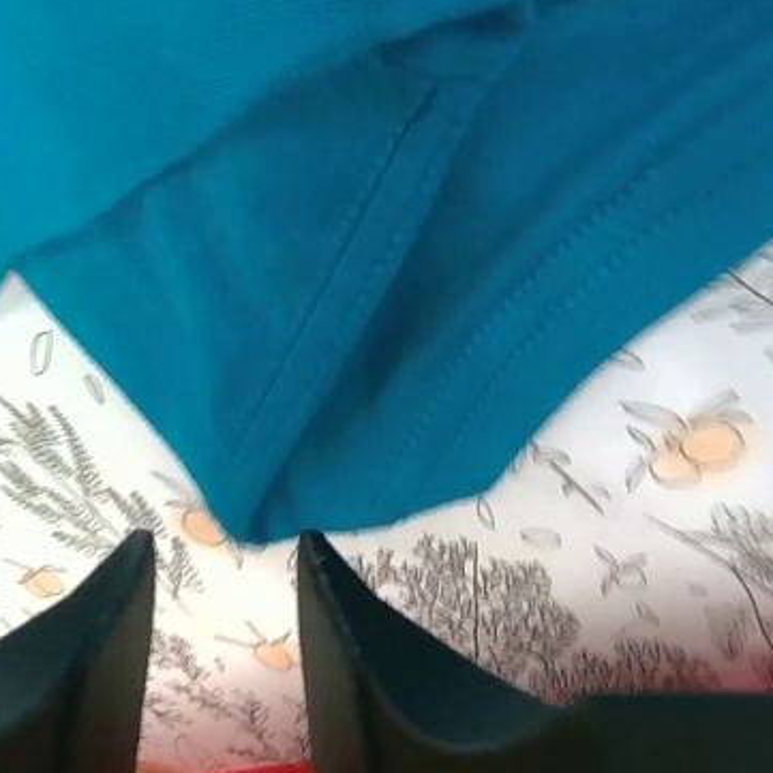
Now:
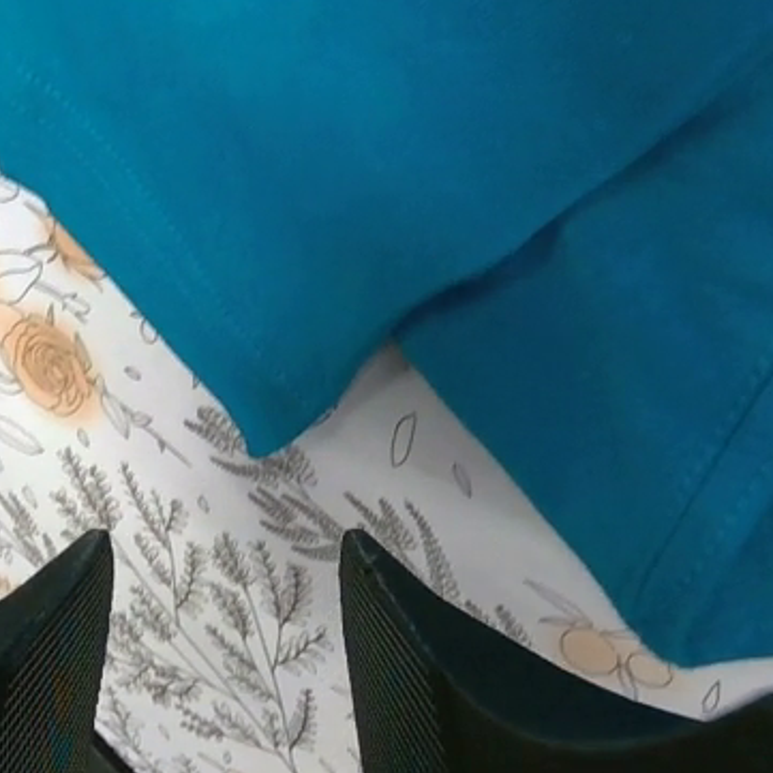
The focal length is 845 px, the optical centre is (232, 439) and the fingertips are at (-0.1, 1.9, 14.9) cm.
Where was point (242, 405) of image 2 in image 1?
out of view
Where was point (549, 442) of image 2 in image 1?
[153, 367]
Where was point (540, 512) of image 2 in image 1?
[148, 418]
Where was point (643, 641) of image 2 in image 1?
[228, 526]
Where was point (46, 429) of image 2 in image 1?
out of view
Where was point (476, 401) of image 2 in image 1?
[92, 330]
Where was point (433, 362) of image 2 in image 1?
[53, 294]
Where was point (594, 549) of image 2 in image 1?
[188, 448]
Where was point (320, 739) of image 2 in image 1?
out of view
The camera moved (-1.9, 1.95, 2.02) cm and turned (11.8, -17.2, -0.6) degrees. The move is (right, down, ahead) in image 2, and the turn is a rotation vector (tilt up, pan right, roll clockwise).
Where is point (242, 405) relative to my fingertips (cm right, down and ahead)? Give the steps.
Match in image 1: out of view, so can't triangulate
Depth by eye: about 17.9 cm
Right of the camera = (x - centre x) * depth / focal length = (242 - 232) * 17.9 / 845 = 0.2 cm
Down from the camera = (y - centre y) * depth / focal length = (405 - 439) * 17.9 / 845 = -0.7 cm
Offset = (right, down, depth) - fingertips = (0.2, -0.7, 17.9) - (-0.1, 1.9, 14.9) = (0.3, -2.6, 3.0) cm
Between the fingers? no
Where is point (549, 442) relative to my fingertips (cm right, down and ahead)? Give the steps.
Match in image 1: (153, 367)
Lens distortion: small
Corrected for the turn = (153, 367) rotated by (-11.8, 17.2, 0.6) degrees = (410, 544)
Disparity in x = 410 - 549 = -139 px
Pixels from centre = 410 - 232 = 178 px
Depth = (focal length * move right - pixels from centre * move ahead) / disparity = (845 * (-1.9) - 178 * 2.02) / (-139) = (-1605.5 - 359.56) / (-139) = -1965.06 / (-139) = 14.1 cm
Right of the camera = (x - centre x) * depth / focal length = (549 - 232) * 14.1 / 845 = 5.3 cm
Down from the camera = (y - centre y) * depth / focal length = (442 - 439) * 14.1 / 845 = 0.1 cm
Offset = (right, down, depth) - fingertips = (5.3, 0.1, 14.1) - (-0.1, 1.9, 14.9) = (5.4, -1.8, -0.8) cm
Between the fingers? no
